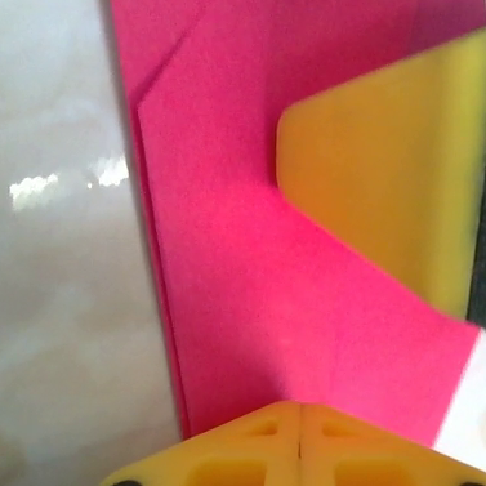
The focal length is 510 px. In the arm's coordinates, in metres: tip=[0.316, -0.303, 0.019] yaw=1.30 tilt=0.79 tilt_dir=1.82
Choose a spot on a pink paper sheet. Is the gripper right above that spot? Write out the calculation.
Pink paper sheet: at (237, 23)
Spot straight below the gripper: (286, 421)
Error right in the image ≈ -0.012 m
Error up in the image ≈ 0.070 m
Image right, in the arm's axes = (cos(yaw), sin(yaw)) = (cos(1.30), sin(1.30)) = (0.267, 0.964)
Image up, in the arm's axes = (-sin(yaw), cos(yaw)) = (-0.964, 0.267)
Move = error right × image right + error up × image up = -0.012 × (0.267, 0.964) + 0.070 × (-0.964, 0.267) = (-0.071, 0.007) m
Target = tip + move = (0.316, -0.303) + (-0.071, 0.007) = (0.245, -0.296) m
Distance to move = √((-0.071)² + 0.007²) = 0.071 m
Lined up (within 0.02 m)? 0.071 ≥ 0.02, so no
